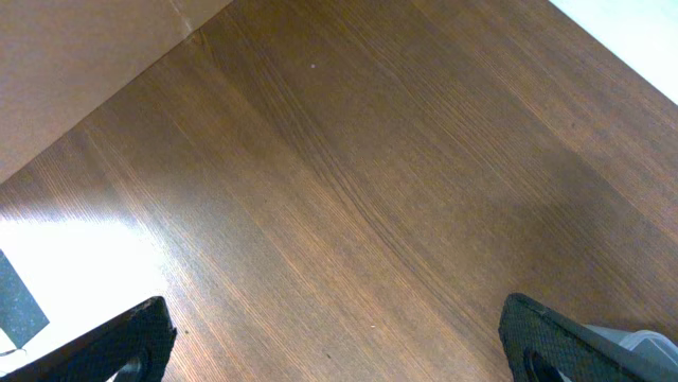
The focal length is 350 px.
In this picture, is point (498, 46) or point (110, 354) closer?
point (110, 354)

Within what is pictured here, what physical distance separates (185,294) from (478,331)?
1.209 feet

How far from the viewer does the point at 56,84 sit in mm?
431

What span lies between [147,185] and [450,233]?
411 mm

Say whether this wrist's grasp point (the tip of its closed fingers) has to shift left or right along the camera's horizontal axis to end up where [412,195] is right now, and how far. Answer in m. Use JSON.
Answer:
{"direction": "right", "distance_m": 0.095}

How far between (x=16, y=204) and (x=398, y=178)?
528 millimetres

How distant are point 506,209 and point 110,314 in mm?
528

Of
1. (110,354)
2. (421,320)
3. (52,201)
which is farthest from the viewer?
(52,201)

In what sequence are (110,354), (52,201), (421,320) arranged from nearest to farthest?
1. (110,354)
2. (421,320)
3. (52,201)

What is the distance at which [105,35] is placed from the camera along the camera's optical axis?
1.406 feet

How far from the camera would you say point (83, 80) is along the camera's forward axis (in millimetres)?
450

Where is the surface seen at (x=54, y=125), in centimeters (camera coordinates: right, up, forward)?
(-39.5, 9.1, 46.9)

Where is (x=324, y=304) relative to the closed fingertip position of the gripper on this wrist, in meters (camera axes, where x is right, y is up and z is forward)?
(-0.019, -0.106, 0.334)

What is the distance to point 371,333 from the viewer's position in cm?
42.1

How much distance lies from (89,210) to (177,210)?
4.89 inches

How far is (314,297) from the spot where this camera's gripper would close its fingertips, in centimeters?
35.2

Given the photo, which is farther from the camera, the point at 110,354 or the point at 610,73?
the point at 610,73

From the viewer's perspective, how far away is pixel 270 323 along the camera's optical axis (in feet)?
1.404

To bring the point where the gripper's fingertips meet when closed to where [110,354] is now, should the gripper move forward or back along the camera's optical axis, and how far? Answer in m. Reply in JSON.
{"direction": "back", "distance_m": 0.025}

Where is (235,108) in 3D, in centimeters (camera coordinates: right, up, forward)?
(-14.8, 11.7, 48.6)

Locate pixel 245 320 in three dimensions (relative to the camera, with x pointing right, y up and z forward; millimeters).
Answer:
(-119, -161, 429)

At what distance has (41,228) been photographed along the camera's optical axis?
0.464m

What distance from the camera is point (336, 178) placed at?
0.460 m

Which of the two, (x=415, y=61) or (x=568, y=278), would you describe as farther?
(x=415, y=61)

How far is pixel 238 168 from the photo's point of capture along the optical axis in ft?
1.537

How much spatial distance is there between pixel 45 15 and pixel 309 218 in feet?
1.208

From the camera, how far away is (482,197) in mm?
447
